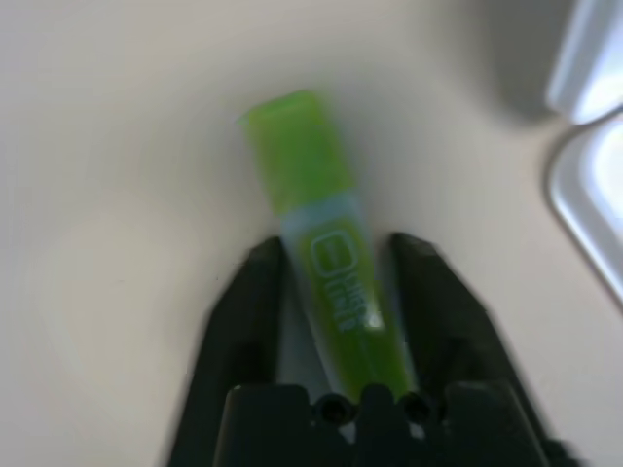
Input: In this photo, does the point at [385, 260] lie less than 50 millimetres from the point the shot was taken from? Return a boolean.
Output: False
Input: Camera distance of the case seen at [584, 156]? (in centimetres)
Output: 10.6 centimetres.
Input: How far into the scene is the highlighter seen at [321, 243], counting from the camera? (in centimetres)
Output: 10.1 centimetres.
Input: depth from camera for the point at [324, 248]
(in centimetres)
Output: 10.0 centimetres.
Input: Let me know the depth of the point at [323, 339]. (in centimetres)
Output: 10.1 centimetres.
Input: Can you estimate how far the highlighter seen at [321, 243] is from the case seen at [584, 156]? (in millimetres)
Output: 78 millimetres.
